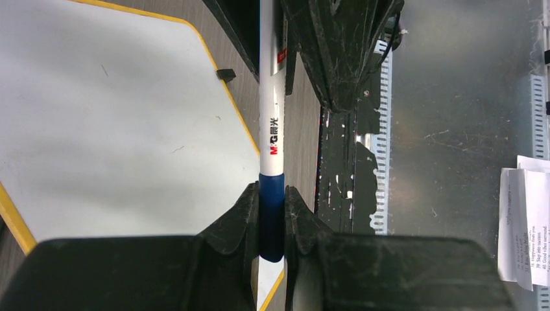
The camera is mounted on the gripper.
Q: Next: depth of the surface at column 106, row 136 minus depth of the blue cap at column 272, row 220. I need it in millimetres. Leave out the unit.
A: 101
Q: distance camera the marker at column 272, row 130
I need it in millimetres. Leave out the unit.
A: 109
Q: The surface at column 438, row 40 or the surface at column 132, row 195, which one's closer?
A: surface at column 132, row 195
